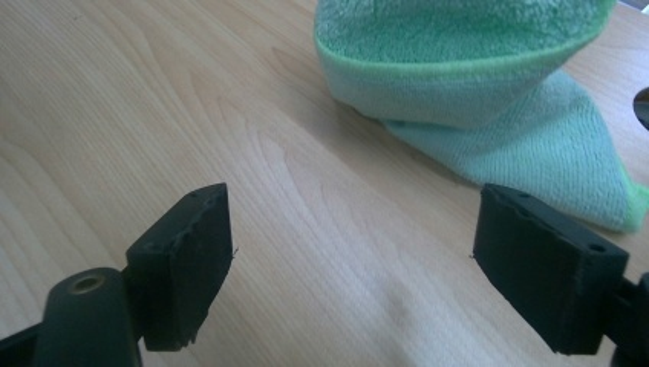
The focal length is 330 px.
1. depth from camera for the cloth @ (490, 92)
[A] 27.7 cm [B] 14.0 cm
[B]
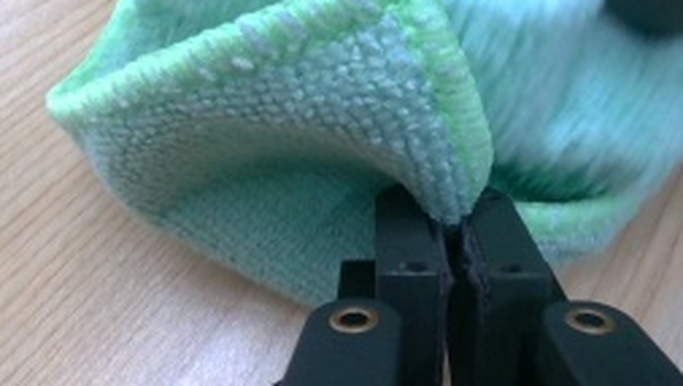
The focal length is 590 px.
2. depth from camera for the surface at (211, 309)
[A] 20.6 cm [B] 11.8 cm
[B]
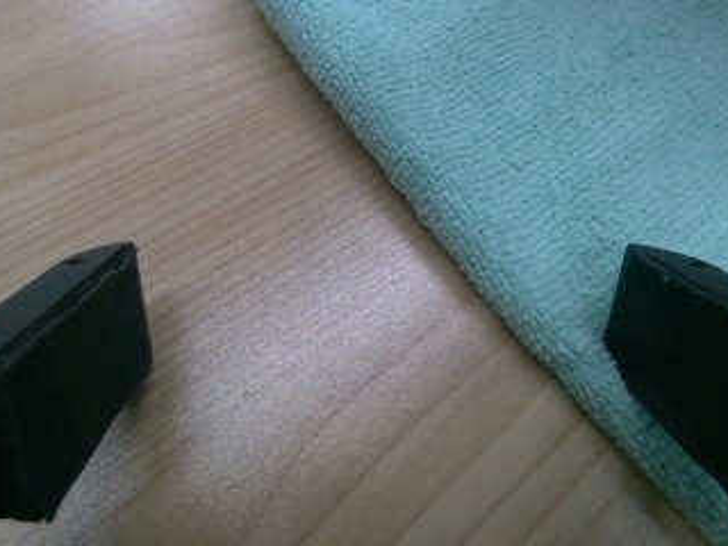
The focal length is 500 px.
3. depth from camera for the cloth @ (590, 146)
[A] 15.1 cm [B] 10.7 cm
[B]
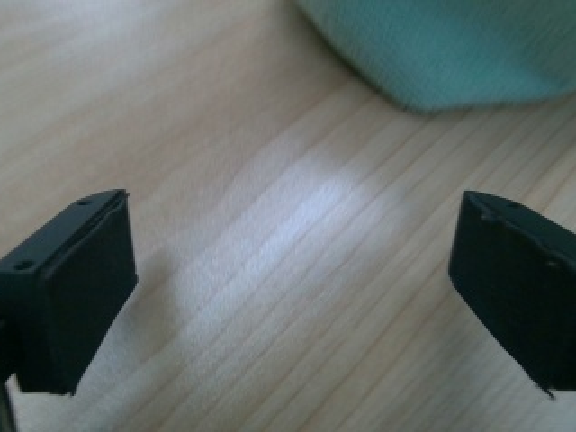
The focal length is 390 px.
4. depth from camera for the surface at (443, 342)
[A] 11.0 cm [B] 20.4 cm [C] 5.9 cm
[A]
